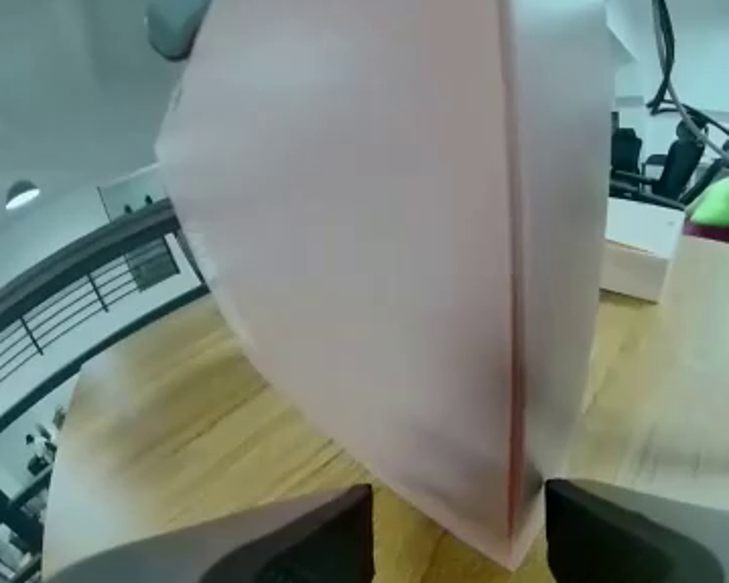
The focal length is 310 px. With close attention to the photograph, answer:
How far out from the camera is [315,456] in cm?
20.9

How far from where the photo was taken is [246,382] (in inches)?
12.78

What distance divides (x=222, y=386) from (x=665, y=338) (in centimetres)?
45.8

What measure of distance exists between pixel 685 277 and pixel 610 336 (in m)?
0.216

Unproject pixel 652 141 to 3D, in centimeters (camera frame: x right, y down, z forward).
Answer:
(389.8, -241.0, 301.0)

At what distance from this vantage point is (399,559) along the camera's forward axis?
125mm

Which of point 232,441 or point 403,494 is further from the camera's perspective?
point 232,441

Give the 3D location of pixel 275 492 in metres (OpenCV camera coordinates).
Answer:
(-0.068, 0.133, 0.188)

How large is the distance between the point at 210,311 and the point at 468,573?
59.0cm

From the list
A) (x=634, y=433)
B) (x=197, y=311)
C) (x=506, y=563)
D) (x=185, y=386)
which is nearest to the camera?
(x=506, y=563)

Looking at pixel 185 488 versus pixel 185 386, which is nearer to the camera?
pixel 185 488

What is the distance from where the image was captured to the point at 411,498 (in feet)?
0.498

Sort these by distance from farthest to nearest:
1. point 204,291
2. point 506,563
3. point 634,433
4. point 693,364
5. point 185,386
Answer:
point 204,291 → point 185,386 → point 693,364 → point 634,433 → point 506,563

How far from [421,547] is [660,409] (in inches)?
7.45

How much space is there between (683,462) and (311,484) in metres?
0.244

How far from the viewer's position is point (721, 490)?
7.3cm

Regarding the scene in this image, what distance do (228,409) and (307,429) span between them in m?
0.104

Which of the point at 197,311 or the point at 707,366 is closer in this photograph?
the point at 707,366

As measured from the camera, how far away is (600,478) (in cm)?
12.0

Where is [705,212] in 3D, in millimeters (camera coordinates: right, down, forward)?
(942, -282, 535)

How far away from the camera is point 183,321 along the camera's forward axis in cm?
57.6

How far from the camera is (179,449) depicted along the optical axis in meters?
0.254

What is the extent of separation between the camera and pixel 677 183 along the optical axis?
1.244 meters
